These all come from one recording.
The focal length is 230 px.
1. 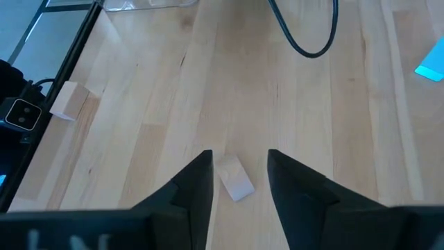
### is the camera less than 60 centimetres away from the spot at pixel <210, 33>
Yes

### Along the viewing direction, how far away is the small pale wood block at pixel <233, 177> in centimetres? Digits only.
27.7

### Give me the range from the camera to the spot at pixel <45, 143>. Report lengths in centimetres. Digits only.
39.2

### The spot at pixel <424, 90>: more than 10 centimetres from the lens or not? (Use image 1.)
Yes

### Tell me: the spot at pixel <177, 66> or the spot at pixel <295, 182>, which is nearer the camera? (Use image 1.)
spot at pixel <295, 182>

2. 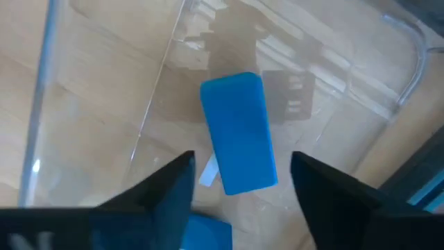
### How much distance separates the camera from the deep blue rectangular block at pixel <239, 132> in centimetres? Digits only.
11.8

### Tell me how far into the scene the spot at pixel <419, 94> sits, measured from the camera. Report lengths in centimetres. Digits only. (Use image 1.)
29.7

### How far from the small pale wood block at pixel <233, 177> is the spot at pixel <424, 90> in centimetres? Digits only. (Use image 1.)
28.2

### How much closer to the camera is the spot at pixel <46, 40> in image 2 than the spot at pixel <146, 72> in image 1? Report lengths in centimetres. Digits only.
27.0

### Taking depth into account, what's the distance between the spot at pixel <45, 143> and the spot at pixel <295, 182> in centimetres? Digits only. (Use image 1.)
46.0

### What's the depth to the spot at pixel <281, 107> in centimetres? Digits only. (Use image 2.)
15.0

